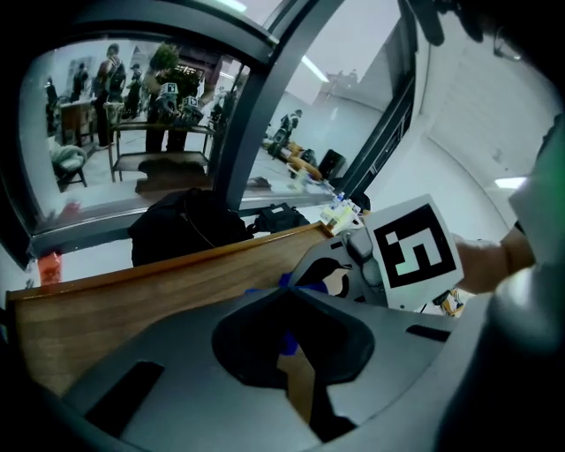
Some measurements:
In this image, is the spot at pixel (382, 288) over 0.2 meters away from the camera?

Nope

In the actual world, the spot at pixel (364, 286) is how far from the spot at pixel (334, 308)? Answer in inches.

Approx. 3.1 inches

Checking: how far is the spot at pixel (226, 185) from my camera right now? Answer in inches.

Approx. 18.2 inches

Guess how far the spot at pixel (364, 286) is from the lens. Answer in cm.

Approx. 11.9 centimeters

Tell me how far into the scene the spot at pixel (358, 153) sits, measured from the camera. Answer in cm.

Approx. 148.2 centimeters

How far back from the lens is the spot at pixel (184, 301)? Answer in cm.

Approx. 11.9 centimeters

